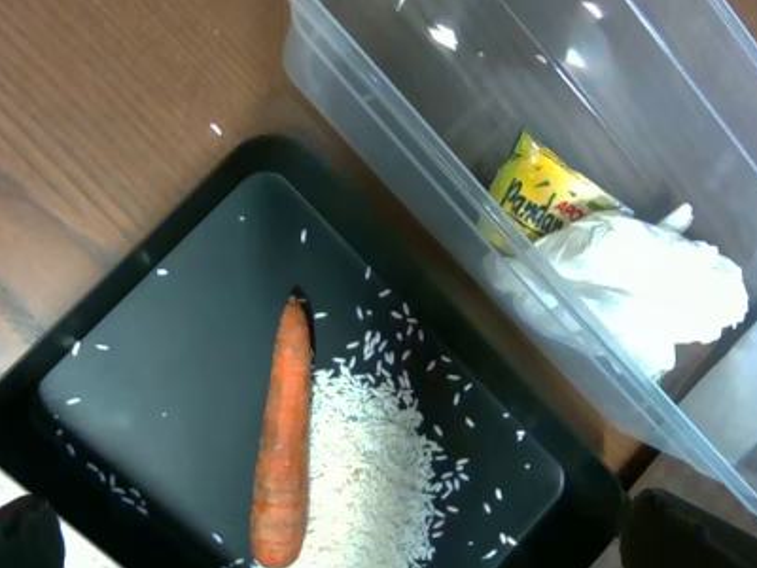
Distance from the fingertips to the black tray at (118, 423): 0.227 metres.
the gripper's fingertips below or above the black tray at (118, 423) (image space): Below.
